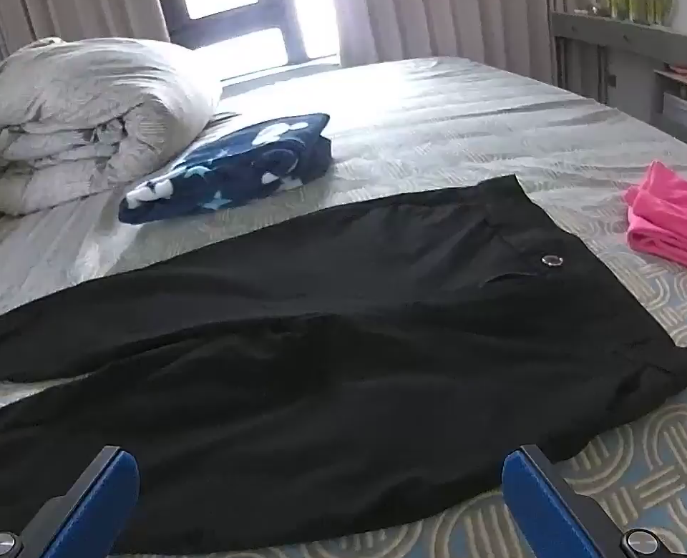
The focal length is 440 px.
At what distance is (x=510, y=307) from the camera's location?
29.5 centimetres

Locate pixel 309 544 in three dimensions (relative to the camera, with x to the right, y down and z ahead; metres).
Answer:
(-0.016, 0.129, 0.187)

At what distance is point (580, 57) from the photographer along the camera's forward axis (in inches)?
89.10

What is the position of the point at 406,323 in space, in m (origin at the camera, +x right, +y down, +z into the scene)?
(0.044, 0.031, 0.308)

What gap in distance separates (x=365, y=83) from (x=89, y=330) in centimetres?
108.2

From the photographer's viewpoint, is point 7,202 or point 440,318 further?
point 7,202

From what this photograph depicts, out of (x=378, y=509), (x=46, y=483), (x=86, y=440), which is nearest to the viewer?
(x=378, y=509)

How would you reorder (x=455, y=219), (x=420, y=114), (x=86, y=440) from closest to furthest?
(x=86, y=440) < (x=455, y=219) < (x=420, y=114)

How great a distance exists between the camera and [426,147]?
66.3 centimetres

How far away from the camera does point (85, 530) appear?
7.0 cm

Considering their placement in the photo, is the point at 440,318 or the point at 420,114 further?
the point at 420,114

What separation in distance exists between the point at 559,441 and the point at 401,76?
126.5cm

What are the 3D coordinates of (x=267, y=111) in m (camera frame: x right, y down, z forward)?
(-0.201, -0.457, 1.125)

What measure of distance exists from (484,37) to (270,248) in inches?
91.62

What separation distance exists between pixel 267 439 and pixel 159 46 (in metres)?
1.15

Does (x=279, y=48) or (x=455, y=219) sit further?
(x=279, y=48)

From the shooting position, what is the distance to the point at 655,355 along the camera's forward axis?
216mm

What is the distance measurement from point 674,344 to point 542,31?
2644mm

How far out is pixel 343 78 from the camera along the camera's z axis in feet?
4.54

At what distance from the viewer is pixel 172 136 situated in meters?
0.87

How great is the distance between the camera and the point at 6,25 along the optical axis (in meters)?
1.58

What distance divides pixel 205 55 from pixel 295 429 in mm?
2506

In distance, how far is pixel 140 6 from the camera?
5.836ft
